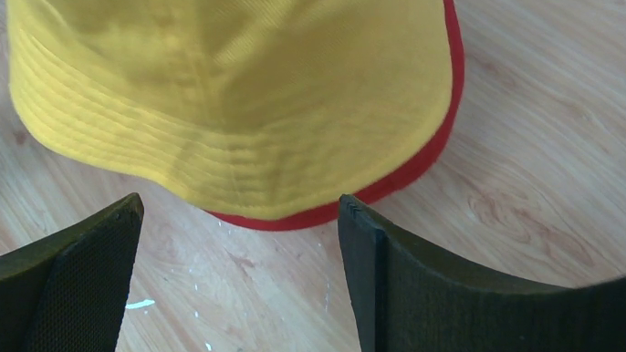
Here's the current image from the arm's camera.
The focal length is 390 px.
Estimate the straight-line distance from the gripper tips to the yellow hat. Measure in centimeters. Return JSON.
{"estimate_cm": 5.5}
